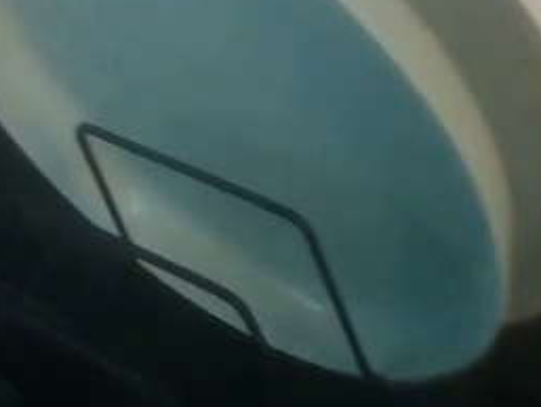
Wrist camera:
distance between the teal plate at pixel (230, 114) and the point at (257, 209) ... 3.5 cm
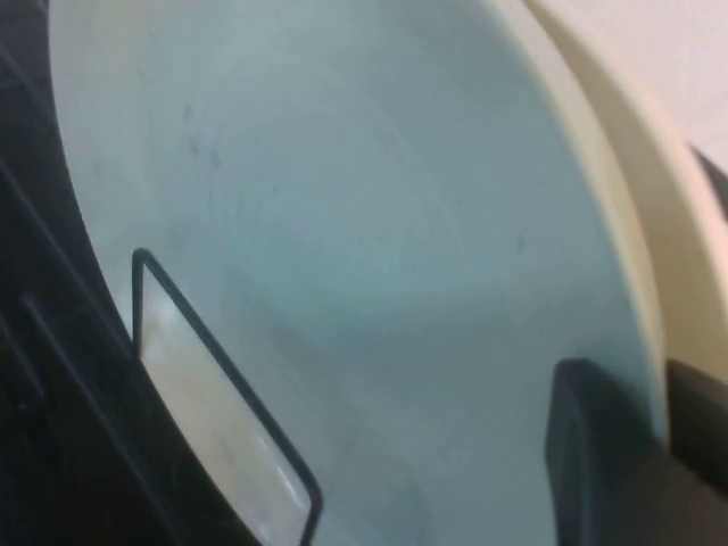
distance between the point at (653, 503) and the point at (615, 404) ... 2.5 cm
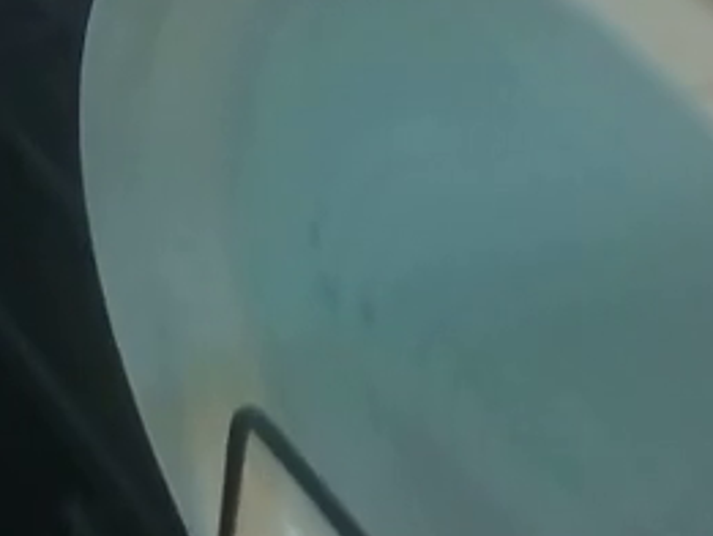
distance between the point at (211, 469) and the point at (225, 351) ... 2.3 cm
